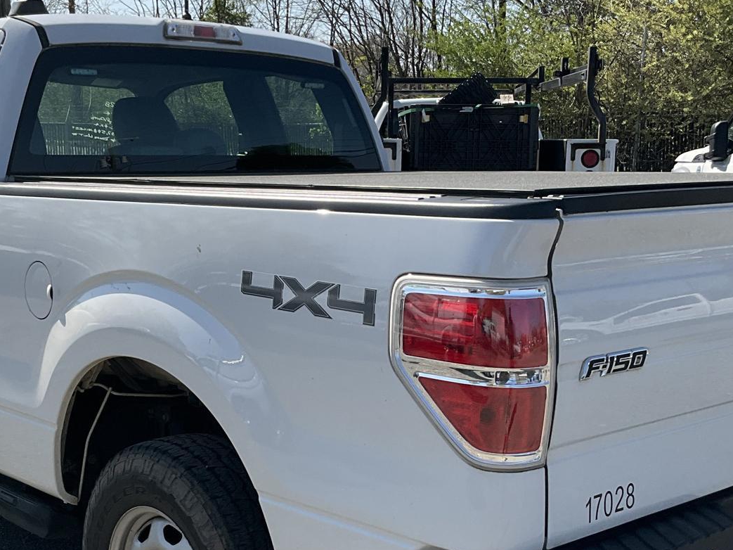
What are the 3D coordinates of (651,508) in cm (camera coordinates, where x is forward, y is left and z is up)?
(263, -65, -54)

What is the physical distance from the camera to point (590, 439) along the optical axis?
8.01ft

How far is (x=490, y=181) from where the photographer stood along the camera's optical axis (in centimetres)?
330

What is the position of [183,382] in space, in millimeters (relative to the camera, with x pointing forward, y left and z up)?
(2916, 470, -276)

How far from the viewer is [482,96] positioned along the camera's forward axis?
39.4 feet

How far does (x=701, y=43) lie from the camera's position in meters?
18.5

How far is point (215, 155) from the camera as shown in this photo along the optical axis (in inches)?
177

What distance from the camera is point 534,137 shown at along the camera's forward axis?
1178 cm

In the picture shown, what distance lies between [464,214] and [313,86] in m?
2.79

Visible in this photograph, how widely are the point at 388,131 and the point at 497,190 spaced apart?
9780mm

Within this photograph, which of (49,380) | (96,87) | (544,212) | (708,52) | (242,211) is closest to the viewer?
(544,212)

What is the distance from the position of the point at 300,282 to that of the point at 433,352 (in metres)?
0.42

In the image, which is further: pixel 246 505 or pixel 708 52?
pixel 708 52

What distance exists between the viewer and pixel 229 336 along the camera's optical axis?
2.79m

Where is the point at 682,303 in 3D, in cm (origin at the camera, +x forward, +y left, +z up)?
(262, -71, -7)

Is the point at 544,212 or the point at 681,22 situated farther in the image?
the point at 681,22

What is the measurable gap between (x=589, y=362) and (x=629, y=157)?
18117 mm

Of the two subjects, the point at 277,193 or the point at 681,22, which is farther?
the point at 681,22

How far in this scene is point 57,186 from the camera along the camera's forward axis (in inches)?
137

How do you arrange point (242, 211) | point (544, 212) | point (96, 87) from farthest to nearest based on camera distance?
1. point (96, 87)
2. point (242, 211)
3. point (544, 212)

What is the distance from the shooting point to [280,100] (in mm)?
4794

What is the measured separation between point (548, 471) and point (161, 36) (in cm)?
276

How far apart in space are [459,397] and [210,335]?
0.78 meters
